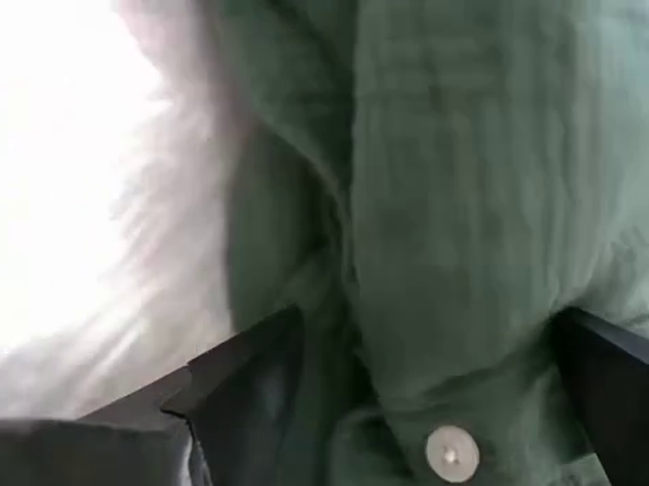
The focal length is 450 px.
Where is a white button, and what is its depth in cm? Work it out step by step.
Position in the image: (453, 450)
Opposite edges: (427, 454), (478, 454)
Apparent size = 478 - 427 = 51 px
Physical size ~ 1.1 cm
Distance from the camera = focal length * physical size / apparent size = 450 * 1.1 / 51 = 9.7 cm
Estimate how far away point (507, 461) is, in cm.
9.7
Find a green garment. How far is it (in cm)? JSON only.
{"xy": [464, 198], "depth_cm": 9.1}
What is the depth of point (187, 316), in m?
0.11
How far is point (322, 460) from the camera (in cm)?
11.7
